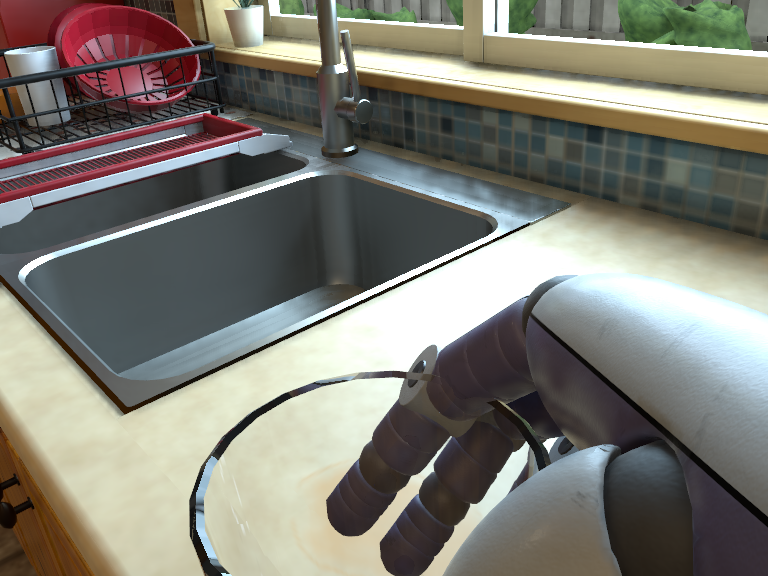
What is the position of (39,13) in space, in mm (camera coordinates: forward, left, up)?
(1518, 746, 594)

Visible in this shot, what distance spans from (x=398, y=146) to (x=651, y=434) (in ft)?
3.353

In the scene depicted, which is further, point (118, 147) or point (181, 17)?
point (181, 17)

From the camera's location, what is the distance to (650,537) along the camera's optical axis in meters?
0.074

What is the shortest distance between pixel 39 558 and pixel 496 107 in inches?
41.38

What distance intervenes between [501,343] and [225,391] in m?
0.415

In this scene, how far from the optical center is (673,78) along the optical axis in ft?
2.691

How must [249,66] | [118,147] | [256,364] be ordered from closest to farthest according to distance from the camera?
[256,364] → [118,147] → [249,66]

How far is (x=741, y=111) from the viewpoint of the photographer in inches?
28.15

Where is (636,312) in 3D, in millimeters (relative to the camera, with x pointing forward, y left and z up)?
(101, -36, -4)

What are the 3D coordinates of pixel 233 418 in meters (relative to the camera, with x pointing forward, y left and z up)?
(0.499, 0.107, -0.093)

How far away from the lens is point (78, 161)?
1.119 meters

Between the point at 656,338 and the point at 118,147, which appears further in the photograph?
the point at 118,147

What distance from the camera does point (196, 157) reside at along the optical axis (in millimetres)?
1006

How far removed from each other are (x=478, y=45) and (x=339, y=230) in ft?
1.106

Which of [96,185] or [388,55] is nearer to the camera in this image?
[96,185]

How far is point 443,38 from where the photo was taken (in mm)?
1109

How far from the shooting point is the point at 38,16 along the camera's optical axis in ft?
4.981

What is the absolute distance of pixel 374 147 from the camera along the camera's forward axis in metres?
1.088

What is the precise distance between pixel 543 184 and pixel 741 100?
0.237 m

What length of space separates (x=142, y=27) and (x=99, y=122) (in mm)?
225

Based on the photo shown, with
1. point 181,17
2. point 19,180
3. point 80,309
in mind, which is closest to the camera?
point 80,309

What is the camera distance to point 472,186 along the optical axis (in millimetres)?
887
